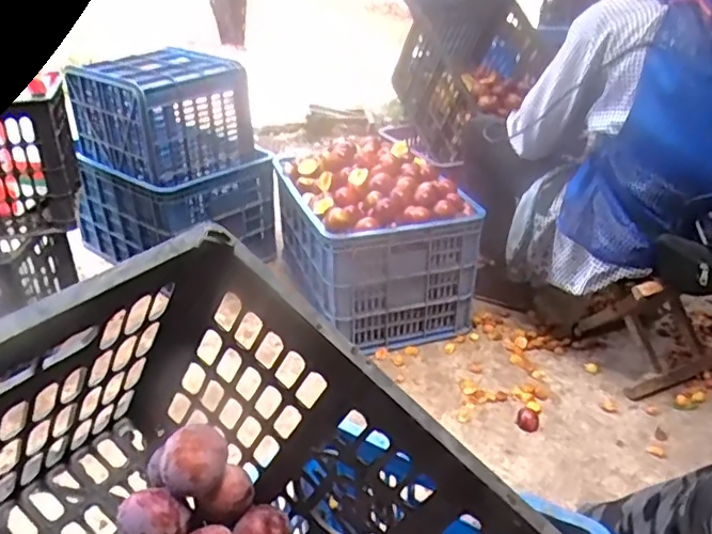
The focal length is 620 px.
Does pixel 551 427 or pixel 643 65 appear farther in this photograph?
pixel 551 427

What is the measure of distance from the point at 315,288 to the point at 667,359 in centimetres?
81.8

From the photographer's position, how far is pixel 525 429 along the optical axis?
1242 mm

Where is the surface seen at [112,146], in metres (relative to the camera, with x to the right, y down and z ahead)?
(-0.617, -0.304, 1.582)

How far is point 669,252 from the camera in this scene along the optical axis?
1160 mm

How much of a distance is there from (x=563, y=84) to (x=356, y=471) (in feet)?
2.94

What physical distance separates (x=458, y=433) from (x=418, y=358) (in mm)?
238

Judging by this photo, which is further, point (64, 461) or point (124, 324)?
point (64, 461)

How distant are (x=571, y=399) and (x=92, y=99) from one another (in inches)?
52.04

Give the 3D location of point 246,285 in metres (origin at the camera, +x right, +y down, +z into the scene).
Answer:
(-0.093, 0.016, 0.527)

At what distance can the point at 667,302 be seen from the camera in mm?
1425

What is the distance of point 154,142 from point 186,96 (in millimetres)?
136

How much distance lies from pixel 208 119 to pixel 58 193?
0.42m

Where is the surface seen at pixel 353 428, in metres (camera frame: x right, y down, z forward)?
(-0.002, 0.138, 0.531)

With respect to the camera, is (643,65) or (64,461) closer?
(64,461)

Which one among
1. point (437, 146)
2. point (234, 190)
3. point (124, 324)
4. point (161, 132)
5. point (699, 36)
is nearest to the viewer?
point (124, 324)

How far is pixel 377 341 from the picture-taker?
56.58 inches

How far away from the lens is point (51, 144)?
1.34m

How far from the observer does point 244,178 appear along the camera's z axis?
5.599 feet

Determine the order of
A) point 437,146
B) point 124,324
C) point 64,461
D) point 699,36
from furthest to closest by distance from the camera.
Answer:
point 437,146 → point 699,36 → point 64,461 → point 124,324

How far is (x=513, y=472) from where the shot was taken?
1.14 metres

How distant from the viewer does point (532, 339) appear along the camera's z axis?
59.12 inches

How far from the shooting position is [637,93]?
42.93 inches
